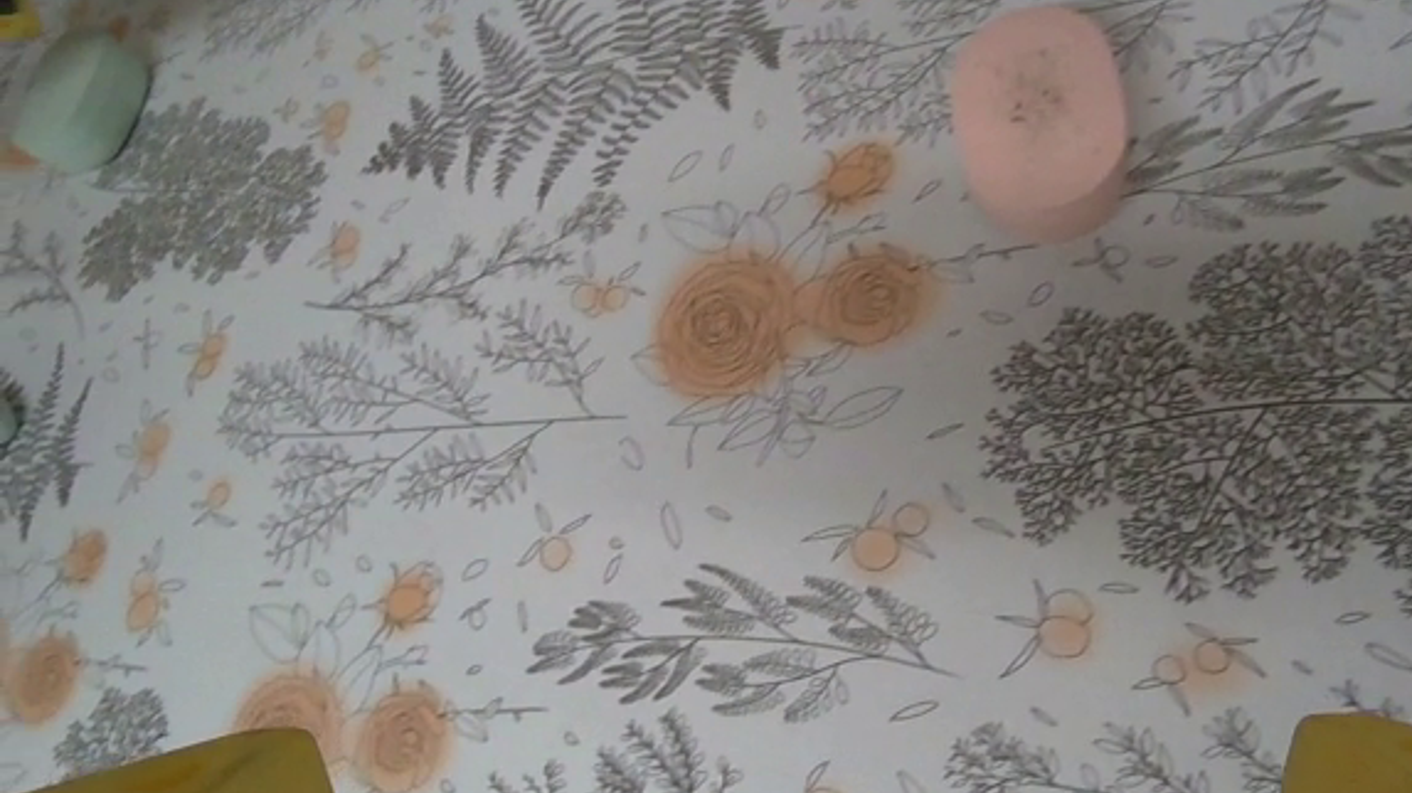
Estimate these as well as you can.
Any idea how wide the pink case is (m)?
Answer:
Approximately 0.041 m.
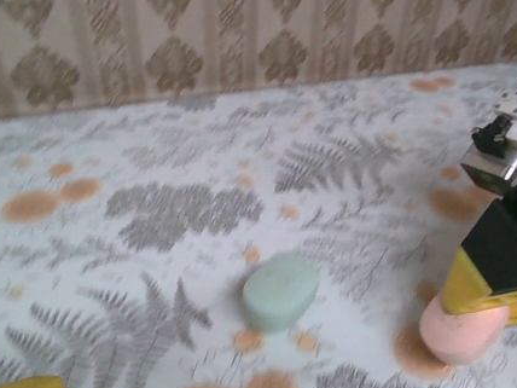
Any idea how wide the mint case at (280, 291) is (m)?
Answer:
Approximately 0.042 m.
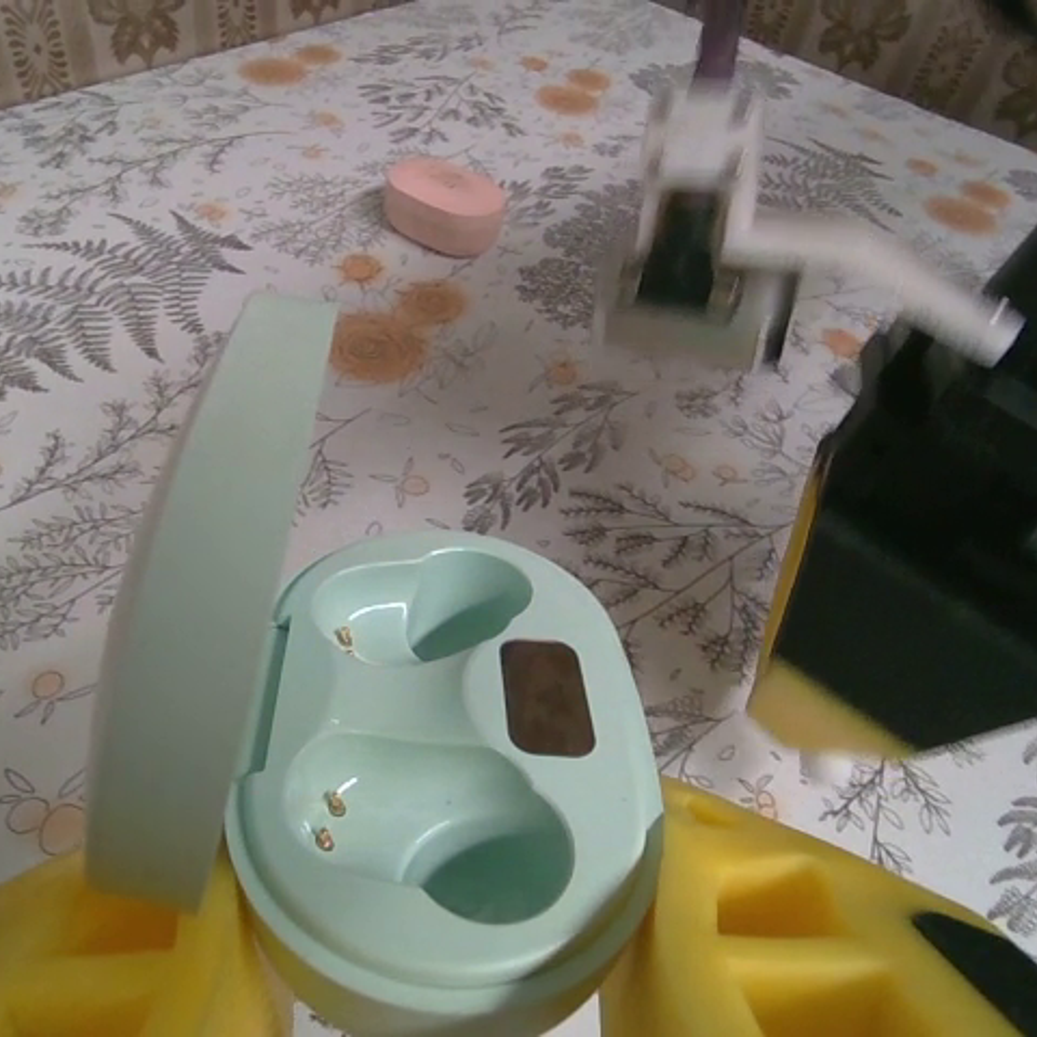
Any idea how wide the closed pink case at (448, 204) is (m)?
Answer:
Approximately 0.056 m.
